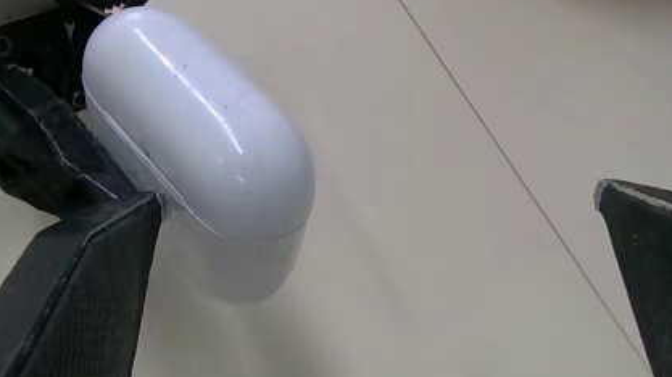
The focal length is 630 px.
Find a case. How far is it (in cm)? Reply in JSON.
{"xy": [202, 152], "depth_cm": 9.9}
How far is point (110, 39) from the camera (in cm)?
11.4
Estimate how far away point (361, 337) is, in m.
0.25
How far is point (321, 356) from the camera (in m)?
0.24
